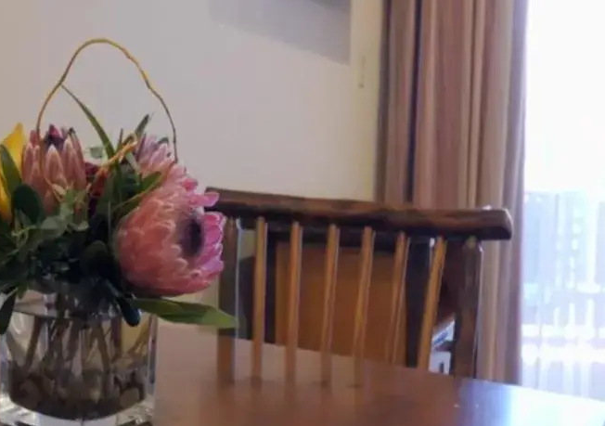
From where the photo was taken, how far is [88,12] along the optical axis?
65.6 inches

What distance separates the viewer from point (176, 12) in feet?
6.44

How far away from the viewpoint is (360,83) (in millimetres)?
3201

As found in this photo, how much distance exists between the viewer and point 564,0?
3392 mm

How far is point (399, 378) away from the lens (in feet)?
3.46

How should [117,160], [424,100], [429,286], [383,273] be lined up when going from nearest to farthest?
1. [117,160]
2. [429,286]
3. [383,273]
4. [424,100]

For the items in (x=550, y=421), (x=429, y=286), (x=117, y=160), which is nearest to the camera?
(x=117, y=160)

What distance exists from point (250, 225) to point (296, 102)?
1.13m

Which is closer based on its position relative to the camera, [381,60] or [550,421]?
[550,421]

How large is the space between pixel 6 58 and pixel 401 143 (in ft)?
6.59

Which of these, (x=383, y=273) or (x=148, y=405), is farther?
(x=383, y=273)

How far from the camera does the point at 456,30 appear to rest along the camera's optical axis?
326 centimetres

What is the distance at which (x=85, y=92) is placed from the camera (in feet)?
5.51

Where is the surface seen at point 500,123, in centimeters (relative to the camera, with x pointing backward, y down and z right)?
(-324, -30, 66)

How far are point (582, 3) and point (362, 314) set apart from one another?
2395 millimetres

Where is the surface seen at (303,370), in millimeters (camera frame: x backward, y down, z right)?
(-1072, 178, 1)

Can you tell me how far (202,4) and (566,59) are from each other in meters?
1.75

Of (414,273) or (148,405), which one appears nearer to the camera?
(148,405)

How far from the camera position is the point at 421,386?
3.35 ft

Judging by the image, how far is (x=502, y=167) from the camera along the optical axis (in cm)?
325

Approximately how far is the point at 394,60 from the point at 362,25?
215mm

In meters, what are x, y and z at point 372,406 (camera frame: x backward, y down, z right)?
(-0.93, 0.19, 0.07)

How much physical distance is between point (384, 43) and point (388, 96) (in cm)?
19
